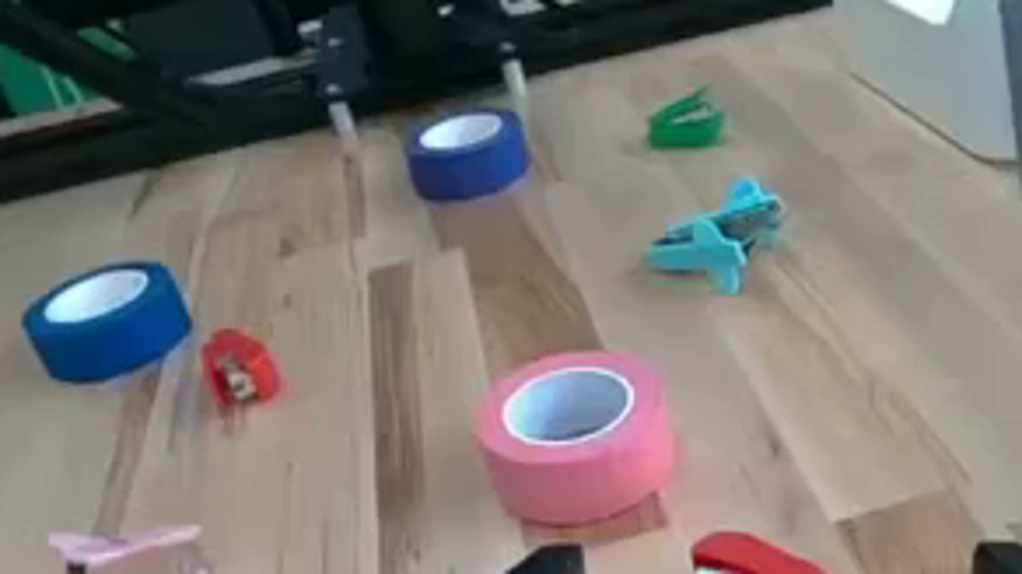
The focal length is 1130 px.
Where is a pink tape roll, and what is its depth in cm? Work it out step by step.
Position in the image: (575, 428)
Edge pixels: (488, 463), (663, 413)
Apparent size = √((663 − 488)² + (463 − 413)²) = 182 px
Physical size ≈ 5.6 cm
Distance from the camera = focal length × physical size / apparent size = 1130 × 5.6 / 182 = 34.8 cm
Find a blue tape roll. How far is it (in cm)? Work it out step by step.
Position in the image: (110, 320)
Edge pixels: (39, 358), (177, 289)
Apparent size = √((177 − 39)² + (358 − 289)²) = 154 px
Physical size ≈ 6.2 cm
Distance from the camera = focal length × physical size / apparent size = 1130 × 6.2 / 154 = 45.5 cm
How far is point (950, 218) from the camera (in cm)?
47.2
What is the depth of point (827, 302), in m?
0.43
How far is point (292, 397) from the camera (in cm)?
43.8
